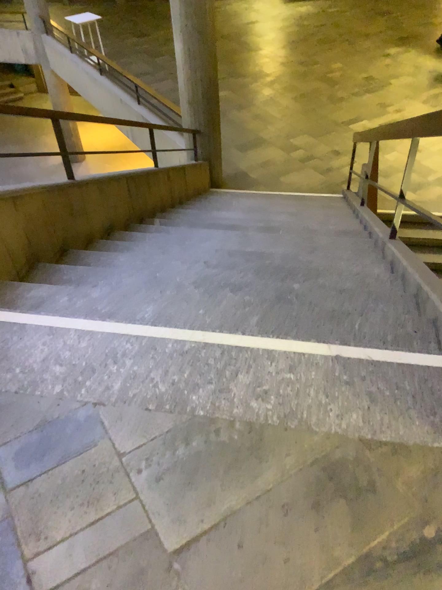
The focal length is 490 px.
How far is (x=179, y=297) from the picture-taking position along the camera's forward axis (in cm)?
224

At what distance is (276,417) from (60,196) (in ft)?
6.47

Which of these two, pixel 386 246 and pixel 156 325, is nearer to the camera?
pixel 156 325

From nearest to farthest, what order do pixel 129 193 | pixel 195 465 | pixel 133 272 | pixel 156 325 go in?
pixel 195 465 < pixel 156 325 < pixel 133 272 < pixel 129 193

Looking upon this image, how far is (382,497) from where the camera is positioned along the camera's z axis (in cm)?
127

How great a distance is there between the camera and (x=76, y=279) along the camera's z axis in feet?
8.02

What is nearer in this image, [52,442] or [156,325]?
[52,442]

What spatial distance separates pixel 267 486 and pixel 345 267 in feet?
5.76

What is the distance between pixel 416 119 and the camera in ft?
9.45

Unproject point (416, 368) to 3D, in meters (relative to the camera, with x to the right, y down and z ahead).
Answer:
(0.64, 0.26, 1.58)

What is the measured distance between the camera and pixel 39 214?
258cm

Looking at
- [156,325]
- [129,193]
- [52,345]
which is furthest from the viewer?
[129,193]

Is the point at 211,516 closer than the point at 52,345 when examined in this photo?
Yes

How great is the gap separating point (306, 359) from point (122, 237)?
219cm

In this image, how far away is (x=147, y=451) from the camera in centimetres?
139

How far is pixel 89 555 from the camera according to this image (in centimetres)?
119

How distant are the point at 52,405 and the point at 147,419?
1.01 feet

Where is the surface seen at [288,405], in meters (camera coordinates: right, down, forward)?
(0.21, 0.36, 1.49)

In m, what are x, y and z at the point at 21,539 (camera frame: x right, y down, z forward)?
(-0.50, 0.63, 1.23)

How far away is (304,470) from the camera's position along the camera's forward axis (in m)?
1.34

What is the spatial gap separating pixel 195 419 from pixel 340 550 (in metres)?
0.52

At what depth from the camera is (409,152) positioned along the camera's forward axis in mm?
2922

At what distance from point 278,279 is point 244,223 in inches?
66.4
